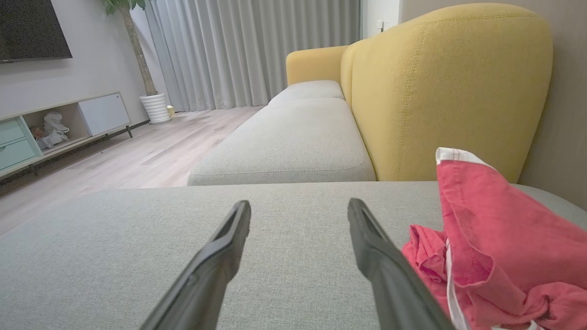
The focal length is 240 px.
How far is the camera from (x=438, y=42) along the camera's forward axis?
18.62 inches

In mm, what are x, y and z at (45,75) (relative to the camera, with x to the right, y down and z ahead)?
(-2294, -837, 2218)

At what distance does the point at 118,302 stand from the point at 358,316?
0.27 metres

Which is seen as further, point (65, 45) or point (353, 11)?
point (353, 11)

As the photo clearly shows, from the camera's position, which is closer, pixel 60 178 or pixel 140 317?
pixel 140 317

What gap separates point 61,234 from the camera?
1.335ft

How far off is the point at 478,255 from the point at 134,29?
406.7cm

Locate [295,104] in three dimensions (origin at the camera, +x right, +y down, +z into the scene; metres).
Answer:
(0.010, -0.336, 1.389)

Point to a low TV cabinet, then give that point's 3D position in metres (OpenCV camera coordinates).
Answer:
(45,129), at (-2.194, -0.319, 2.097)

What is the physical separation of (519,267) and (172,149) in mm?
2389

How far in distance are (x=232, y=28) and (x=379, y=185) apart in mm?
3812

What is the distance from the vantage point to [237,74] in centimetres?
379.7

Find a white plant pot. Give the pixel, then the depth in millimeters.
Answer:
(156, 106), 3310 millimeters

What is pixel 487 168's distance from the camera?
0.746 ft

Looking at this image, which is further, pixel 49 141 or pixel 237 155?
pixel 49 141

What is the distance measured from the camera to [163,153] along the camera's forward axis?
2069 millimetres

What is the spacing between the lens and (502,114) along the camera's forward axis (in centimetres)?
48.5

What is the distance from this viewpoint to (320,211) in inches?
14.98

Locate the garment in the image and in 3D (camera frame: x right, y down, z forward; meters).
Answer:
(511,247), at (0.165, 0.062, 0.171)

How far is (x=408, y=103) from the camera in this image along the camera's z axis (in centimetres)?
52.3
